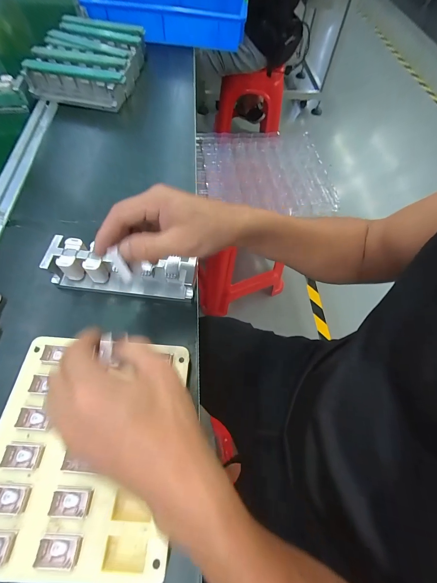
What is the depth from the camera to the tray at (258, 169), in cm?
78.0
